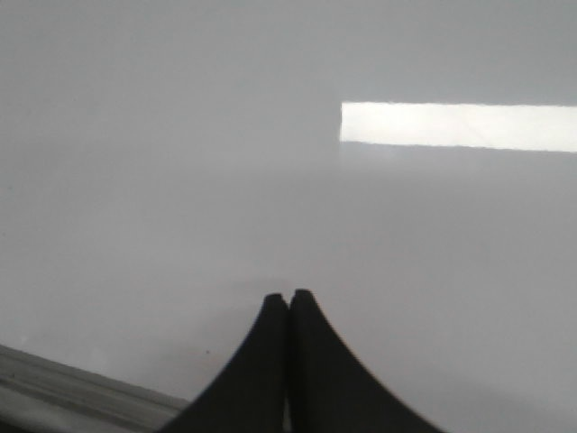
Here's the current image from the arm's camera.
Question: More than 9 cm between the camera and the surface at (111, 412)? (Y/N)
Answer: Y

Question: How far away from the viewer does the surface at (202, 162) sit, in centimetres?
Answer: I'd say 15.6 cm.

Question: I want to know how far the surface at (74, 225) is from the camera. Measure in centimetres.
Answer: Its depth is about 16.1 cm.

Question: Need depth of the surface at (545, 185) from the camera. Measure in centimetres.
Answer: Looks like 13.9 cm.

